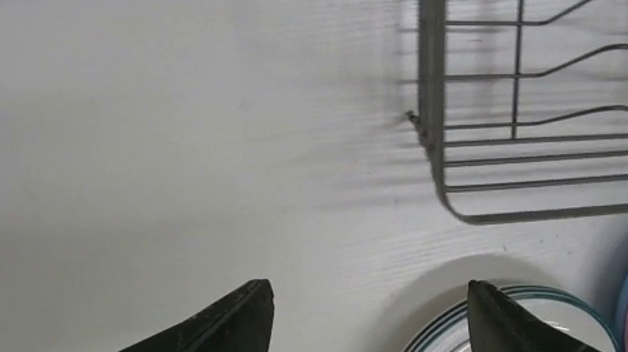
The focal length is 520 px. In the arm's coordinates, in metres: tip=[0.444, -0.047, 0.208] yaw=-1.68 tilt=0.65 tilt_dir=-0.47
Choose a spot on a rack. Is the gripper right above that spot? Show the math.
Rack: at (518, 81)
Spot straight below the gripper: (298, 177)
Offset right in the image: about 0.147 m
Offset up in the image: about 0.057 m
Image right, in the arm's axes = (cos(yaw), sin(yaw)) = (cos(-1.68), sin(-1.68)) = (-0.109, -0.994)
Image up, in the arm's axes = (-sin(yaw), cos(yaw)) = (0.994, -0.109)
Move = offset right * image right + offset up * image up = 0.147 * (-0.109, -0.994) + 0.057 * (0.994, -0.109) = (0.041, -0.152) m
New position = tip + move = (0.444, -0.047) + (0.041, -0.152) = (0.485, -0.199) m
Distance to move = sqrt(0.041^2 + (-0.152)^2) = 0.157 m
Lined up (within 0.02 m)? 0.157 >= 0.02, so no
